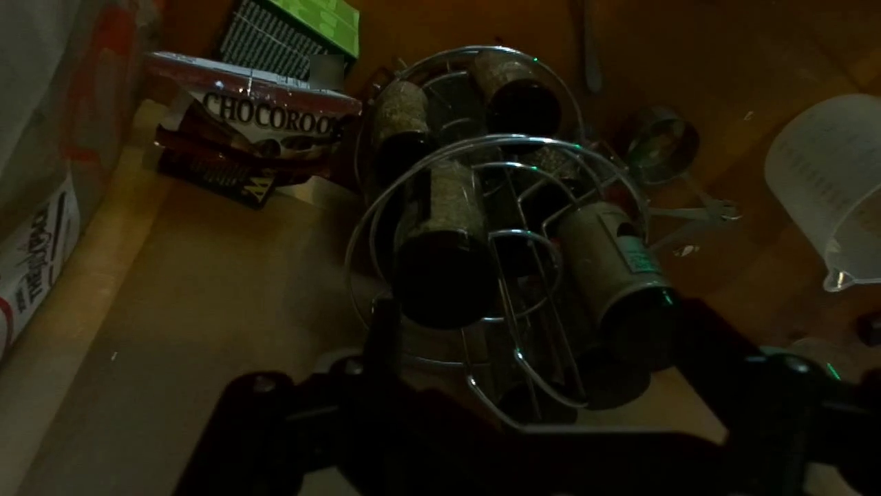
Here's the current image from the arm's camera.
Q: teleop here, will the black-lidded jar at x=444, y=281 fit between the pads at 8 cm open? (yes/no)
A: Yes
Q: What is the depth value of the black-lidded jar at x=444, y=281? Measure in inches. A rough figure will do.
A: 8 in
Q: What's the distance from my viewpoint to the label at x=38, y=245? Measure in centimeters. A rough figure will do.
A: 19 cm
